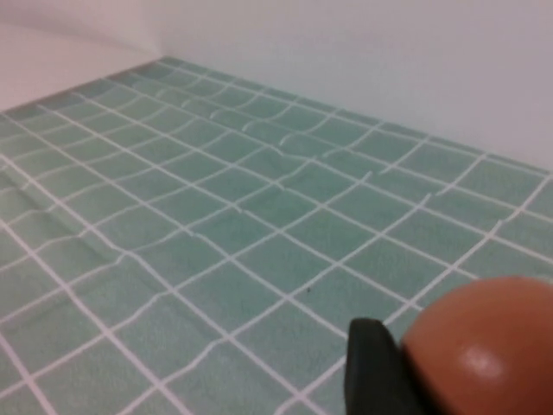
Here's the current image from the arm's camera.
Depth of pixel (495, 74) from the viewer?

Roughly 14 inches.

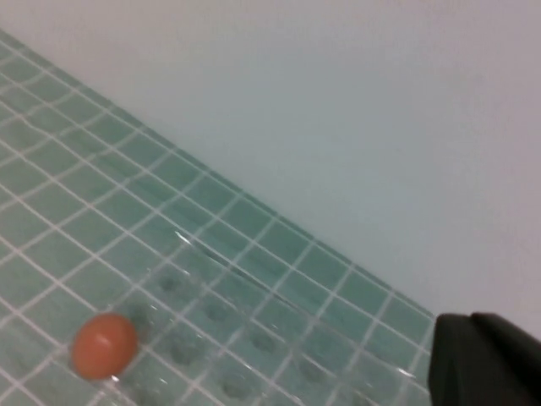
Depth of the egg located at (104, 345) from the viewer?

Roughly 15 inches.

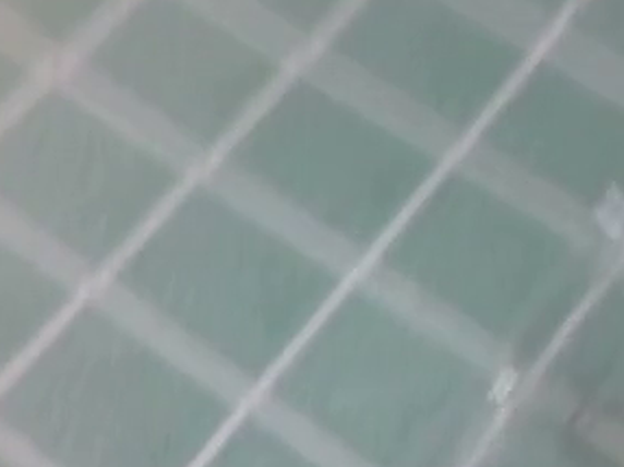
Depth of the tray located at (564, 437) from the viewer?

Roughly 11 inches.

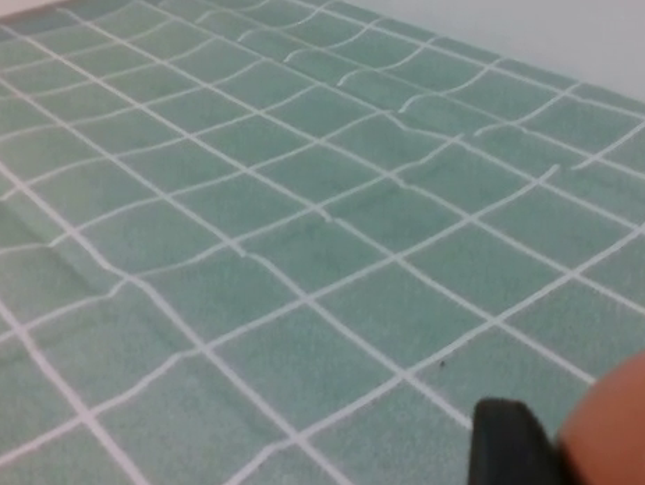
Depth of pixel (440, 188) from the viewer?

Roughly 13 inches.

